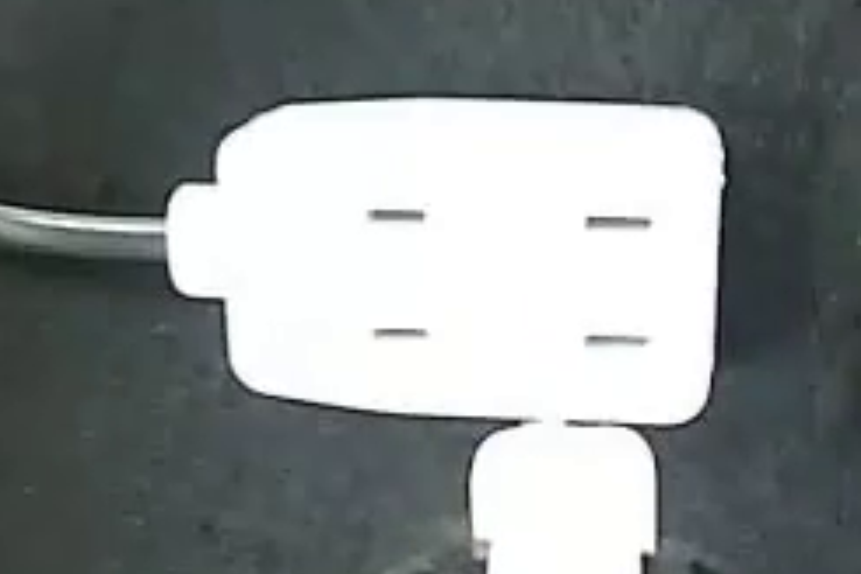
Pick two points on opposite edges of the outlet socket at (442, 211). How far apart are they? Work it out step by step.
Real size ≈ 2.8 cm
Opposite edges: (436, 416), (446, 101)
Apparent size = √((446 − 436)² + (416 − 101)²) = 315 px
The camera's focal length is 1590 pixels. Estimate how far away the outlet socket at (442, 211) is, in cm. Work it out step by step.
Depth = focal length × real size ÷ apparent size = 1590 × 2.8 ÷ 315 = 14.1 cm
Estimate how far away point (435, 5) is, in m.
0.17
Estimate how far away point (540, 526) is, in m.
0.13
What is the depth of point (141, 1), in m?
0.17
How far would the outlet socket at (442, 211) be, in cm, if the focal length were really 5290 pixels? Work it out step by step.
Depth = focal length × real size ÷ apparent size = 5290 × 2.8 ÷ 315 = 47.0 cm
